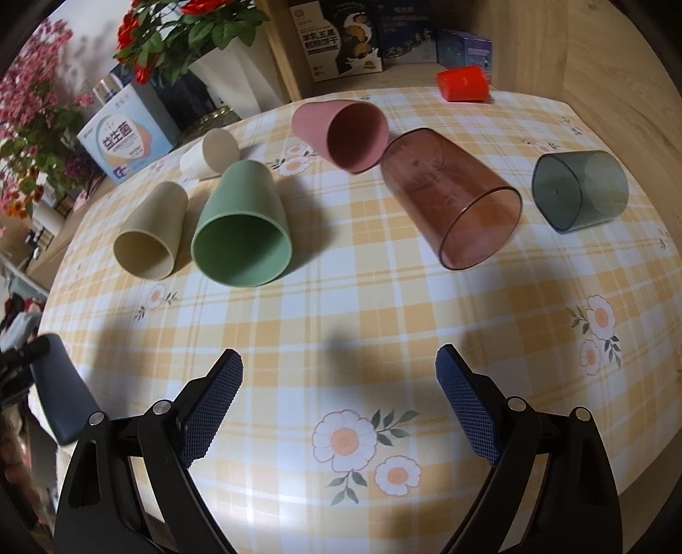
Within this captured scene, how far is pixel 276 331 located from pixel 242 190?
103mm

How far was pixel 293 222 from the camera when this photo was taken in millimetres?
231

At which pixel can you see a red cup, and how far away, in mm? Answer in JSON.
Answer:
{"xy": [463, 83], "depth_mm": 269}

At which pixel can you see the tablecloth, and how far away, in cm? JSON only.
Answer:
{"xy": [362, 298], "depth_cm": 18.0}

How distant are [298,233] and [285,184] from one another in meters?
0.076

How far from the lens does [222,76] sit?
32.3 cm

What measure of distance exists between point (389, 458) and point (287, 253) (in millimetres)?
152

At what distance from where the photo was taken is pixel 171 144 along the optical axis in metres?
0.502

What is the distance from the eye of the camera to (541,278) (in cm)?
15.4

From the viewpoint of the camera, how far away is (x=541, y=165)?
0.155 m

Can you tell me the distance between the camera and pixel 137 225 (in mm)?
187

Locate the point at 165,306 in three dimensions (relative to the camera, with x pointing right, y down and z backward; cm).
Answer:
(-16.8, 2.3, -21.8)

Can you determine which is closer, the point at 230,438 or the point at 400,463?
the point at 400,463

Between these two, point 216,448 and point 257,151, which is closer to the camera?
point 216,448

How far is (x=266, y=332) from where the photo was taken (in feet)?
0.599

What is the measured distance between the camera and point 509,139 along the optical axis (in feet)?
0.786

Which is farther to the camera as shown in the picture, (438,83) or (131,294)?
(438,83)

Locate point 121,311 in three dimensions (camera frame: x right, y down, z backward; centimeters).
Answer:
(-25.5, 3.4, -23.4)

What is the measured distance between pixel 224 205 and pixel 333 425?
0.153 m
